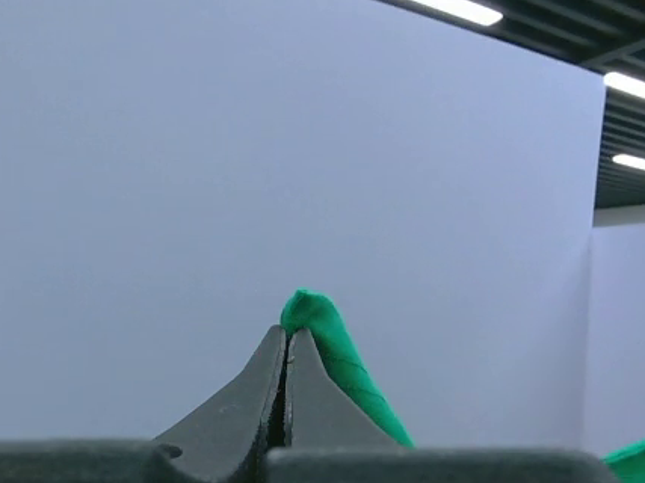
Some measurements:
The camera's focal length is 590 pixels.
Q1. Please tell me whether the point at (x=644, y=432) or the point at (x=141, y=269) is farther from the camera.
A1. The point at (x=644, y=432).

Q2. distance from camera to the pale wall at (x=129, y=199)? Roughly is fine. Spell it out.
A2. Seventy centimetres.

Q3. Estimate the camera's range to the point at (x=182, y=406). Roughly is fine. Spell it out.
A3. Seventy-two centimetres.

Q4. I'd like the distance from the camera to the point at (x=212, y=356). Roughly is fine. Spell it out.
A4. Seventy-four centimetres.

